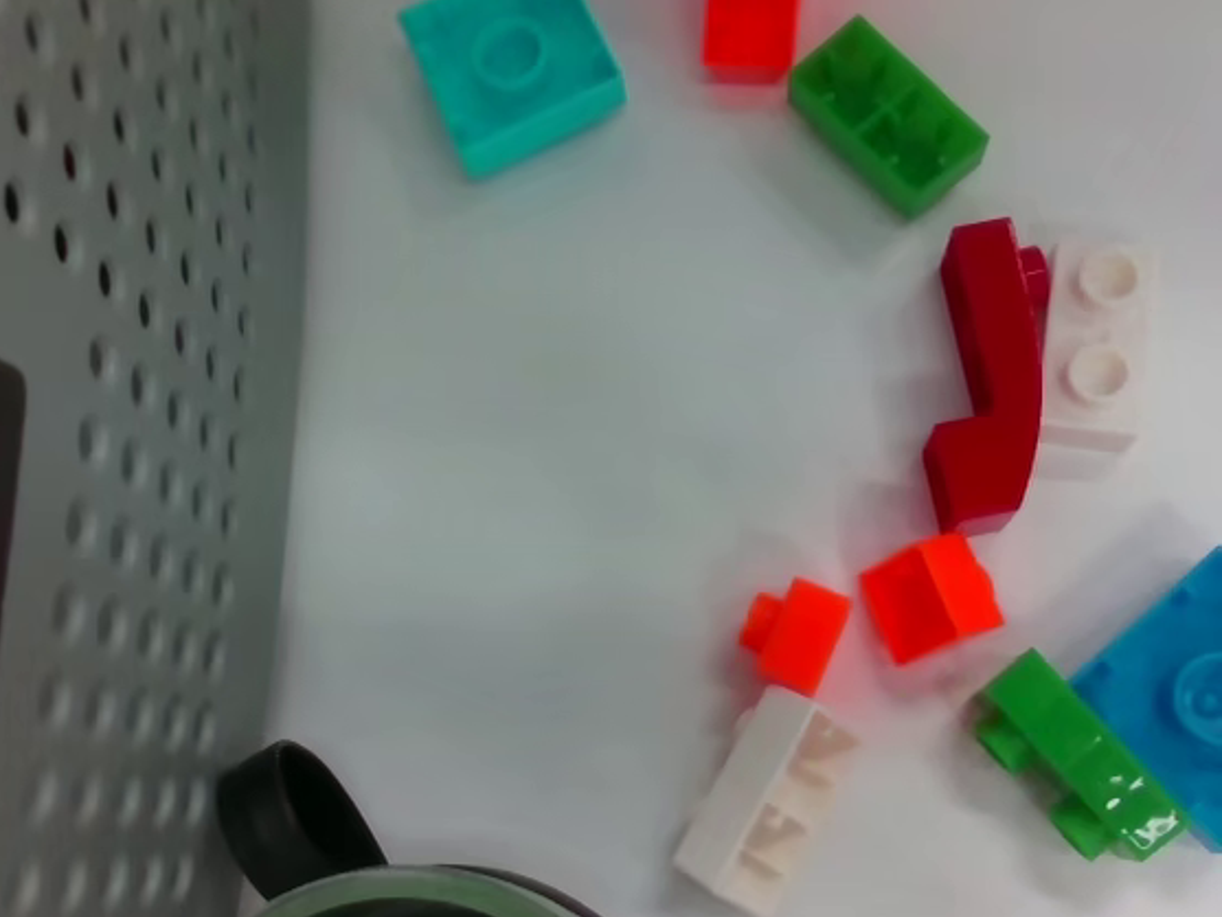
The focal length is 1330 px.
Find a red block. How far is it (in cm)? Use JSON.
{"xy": [751, 5], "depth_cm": 23.2}
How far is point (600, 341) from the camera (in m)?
0.233
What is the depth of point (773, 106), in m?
0.237
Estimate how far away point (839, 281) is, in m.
0.228
